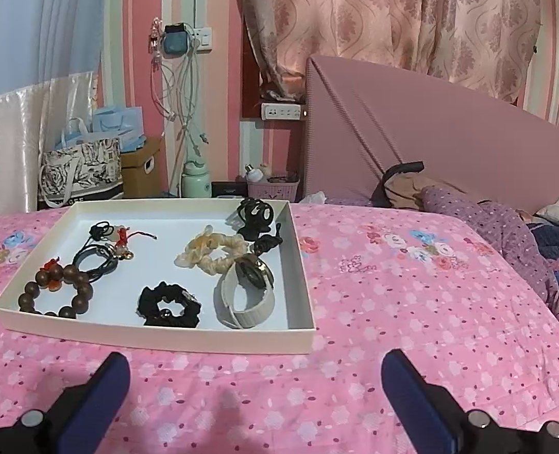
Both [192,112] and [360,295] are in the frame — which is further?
[192,112]

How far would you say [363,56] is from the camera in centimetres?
107.8

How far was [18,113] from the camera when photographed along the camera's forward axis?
1.636 feet

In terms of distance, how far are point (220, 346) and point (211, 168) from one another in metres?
1.06

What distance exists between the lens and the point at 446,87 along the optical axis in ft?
3.63

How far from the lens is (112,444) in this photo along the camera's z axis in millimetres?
166

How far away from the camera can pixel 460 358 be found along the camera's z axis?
0.26 meters

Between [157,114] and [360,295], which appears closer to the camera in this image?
[360,295]

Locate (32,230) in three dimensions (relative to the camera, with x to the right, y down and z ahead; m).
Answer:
(-0.378, -0.006, 0.382)

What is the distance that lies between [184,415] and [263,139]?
111.5 cm

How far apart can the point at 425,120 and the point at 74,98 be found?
1.36m

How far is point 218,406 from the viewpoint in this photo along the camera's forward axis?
21.2 cm

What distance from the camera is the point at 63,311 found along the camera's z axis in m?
0.25

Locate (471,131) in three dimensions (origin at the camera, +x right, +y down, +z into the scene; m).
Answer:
(0.843, -0.434, 1.165)

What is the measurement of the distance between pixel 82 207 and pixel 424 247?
0.52m

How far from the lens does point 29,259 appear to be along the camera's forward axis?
29.6cm

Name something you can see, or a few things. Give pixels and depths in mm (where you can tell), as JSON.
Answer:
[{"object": "shallow white tray", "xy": [161, 337], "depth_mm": 243}, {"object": "pink headboard", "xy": [434, 129], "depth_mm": 1139}, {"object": "cream flower scrunchie", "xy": [212, 247], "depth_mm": 371}, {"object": "grey band", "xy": [248, 296]}, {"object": "black scrunchie", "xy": [167, 305], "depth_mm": 302}, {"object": "brown wooden bead bracelet", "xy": [57, 291]}]

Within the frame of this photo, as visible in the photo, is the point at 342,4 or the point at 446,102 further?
the point at 446,102
